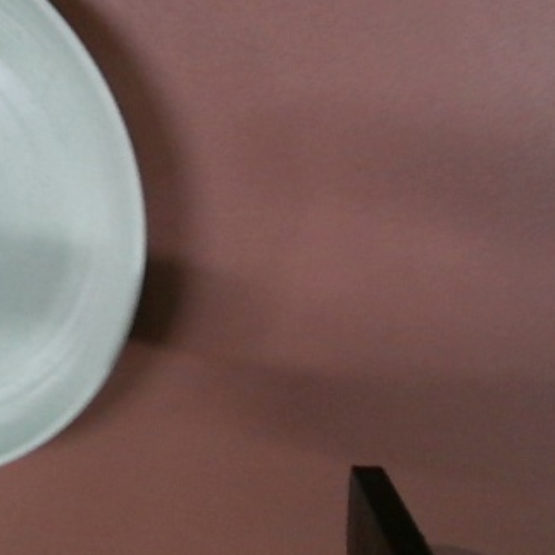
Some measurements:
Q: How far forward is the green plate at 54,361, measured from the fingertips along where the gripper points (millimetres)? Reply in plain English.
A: The green plate at 54,361 lies ahead of the gripper tips, along the gripper axis, by 80 millimetres.
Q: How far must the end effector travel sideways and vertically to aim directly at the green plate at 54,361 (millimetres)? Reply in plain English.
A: Aiming the tool tip at the green plate at 54,361 without moving forward requires 41 millimetres left and 13 millimetres up.
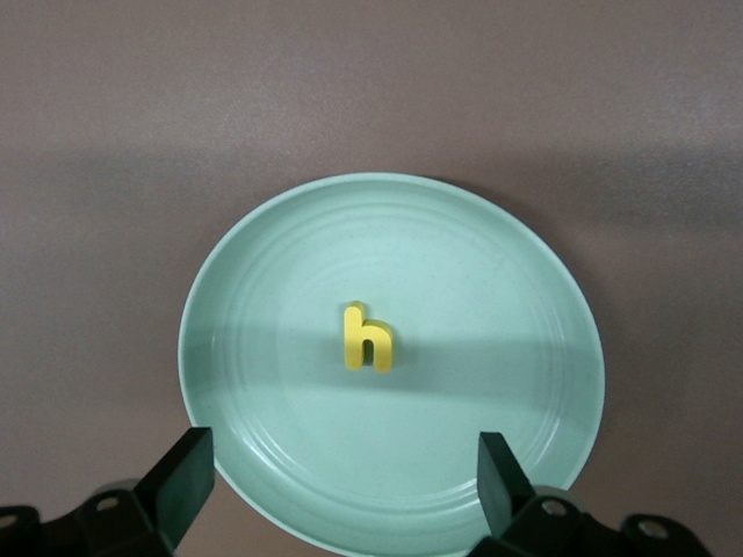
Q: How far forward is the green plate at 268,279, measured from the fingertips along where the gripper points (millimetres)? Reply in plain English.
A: The green plate at 268,279 lies ahead of the gripper tips, along the gripper axis, by 66 millimetres.
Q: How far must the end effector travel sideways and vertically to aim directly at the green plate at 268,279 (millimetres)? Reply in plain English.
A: Aiming the tool tip at the green plate at 268,279 without moving forward requires 43 millimetres left and 59 millimetres up.
